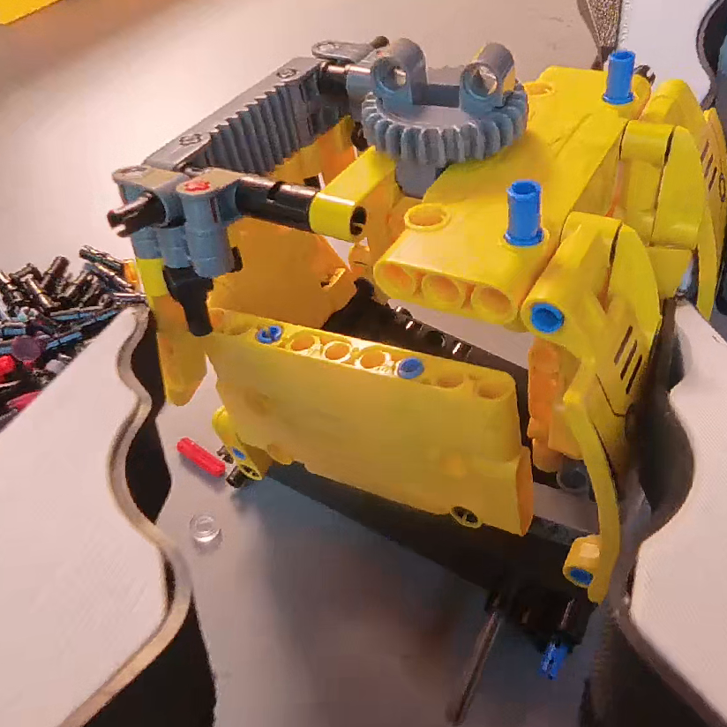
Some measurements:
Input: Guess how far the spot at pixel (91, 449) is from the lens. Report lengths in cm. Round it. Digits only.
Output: 10
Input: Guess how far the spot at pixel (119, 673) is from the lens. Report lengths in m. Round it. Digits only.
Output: 0.07
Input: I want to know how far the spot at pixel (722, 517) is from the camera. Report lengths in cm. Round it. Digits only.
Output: 8
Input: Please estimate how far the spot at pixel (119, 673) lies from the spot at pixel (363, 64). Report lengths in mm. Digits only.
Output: 124
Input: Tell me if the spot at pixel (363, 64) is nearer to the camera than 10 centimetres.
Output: no
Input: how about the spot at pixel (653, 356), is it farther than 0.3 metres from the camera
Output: no
